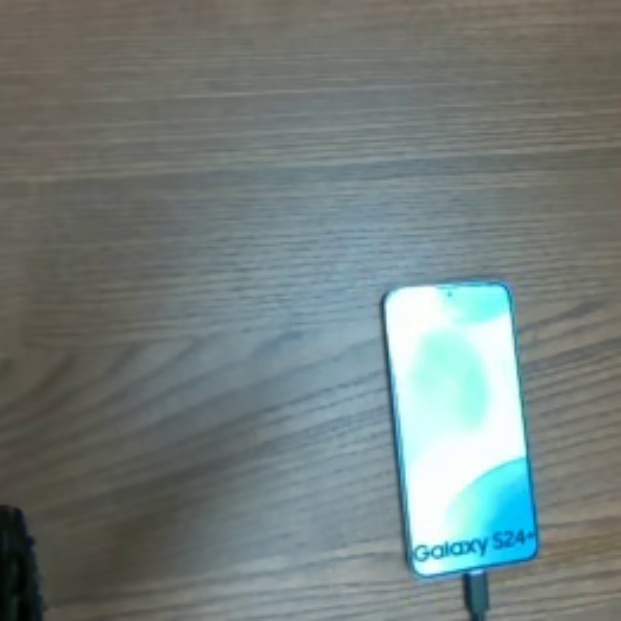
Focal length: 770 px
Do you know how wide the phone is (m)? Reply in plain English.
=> About 0.074 m.
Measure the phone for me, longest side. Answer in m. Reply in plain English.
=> It comes to about 0.158 m.
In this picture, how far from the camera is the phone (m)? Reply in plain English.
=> Around 0.436 m.
